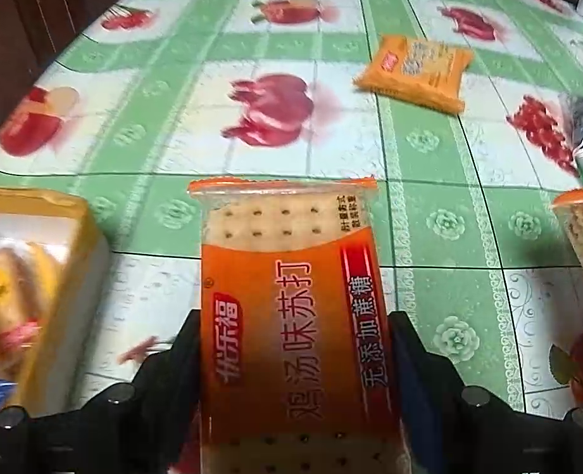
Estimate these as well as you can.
Query: How far does pixel (380, 346) lie from the point of view of this shot?
1. 0.049 m
2. 0.105 m
Result: 2
Query: I need to know: is pixel (385, 469) over 0.2 m from the camera?
1. No
2. Yes
Result: 1
Query: Find the depth of pixel (255, 145).
1. 0.242 m
2. 0.110 m
Result: 1
Query: Determine the additional camera distance of pixel (344, 124) over pixel (4, 315).
1. 0.049 m
2. 0.107 m
Result: 2
Query: From where this photo was taken, how far away is pixel (554, 172)?
1. 0.043 m
2. 0.225 m
3. 0.130 m
4. 0.075 m
Result: 2
Query: What depth would a depth sensor at the camera report for pixel (116, 139)?
1. 0.253 m
2. 0.477 m
3. 0.134 m
Result: 1
Query: Please give distance of pixel (554, 172) from pixel (116, 139).
1. 0.152 m
2. 0.311 m
3. 0.218 m
4. 0.107 m
Result: 2
Query: What's the spatial distance between pixel (344, 124) and pixel (4, 315)?
1. 0.420 m
2. 0.760 m
3. 0.232 m
Result: 3
